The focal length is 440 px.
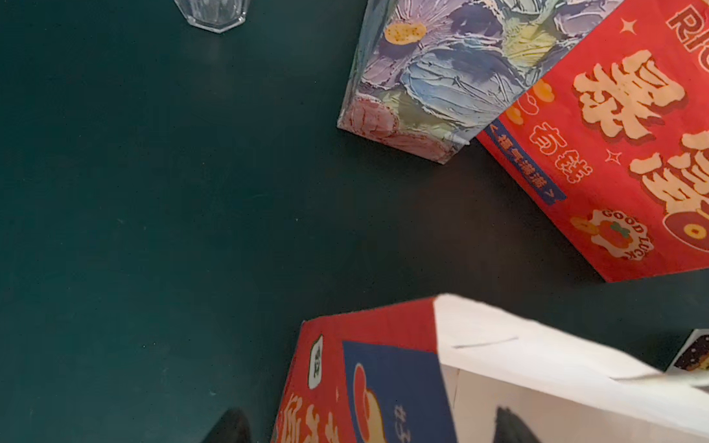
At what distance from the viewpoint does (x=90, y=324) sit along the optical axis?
317 mm

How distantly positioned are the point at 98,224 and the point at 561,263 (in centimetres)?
40.4

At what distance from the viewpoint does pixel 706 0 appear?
8.95 inches

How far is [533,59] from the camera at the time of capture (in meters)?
0.253

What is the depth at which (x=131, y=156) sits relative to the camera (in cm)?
34.8

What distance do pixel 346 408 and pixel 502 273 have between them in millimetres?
274

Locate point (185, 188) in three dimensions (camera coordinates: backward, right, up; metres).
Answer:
(-0.352, -0.134, 0.026)

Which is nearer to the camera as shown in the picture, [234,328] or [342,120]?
[234,328]

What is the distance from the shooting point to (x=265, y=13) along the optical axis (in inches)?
15.92

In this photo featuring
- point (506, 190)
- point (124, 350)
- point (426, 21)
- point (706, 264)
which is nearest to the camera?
point (426, 21)

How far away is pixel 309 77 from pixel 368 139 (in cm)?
7.7

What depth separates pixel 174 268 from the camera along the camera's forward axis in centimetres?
33.8

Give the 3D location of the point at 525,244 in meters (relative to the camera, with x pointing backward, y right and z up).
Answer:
(-0.416, 0.165, -0.019)

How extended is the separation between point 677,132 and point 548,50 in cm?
12.2

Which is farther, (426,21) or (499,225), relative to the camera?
(499,225)

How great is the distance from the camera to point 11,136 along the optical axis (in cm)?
33.0

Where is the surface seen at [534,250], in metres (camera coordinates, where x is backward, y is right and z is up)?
(-0.417, 0.175, -0.025)

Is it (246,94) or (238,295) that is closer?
(238,295)

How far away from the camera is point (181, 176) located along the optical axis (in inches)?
13.92

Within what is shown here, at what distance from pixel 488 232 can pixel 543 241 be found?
60 millimetres

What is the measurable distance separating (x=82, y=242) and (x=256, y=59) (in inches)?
7.82

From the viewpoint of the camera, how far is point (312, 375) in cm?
25.1

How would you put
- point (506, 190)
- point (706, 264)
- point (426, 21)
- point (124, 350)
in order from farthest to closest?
point (506, 190) > point (706, 264) > point (124, 350) > point (426, 21)
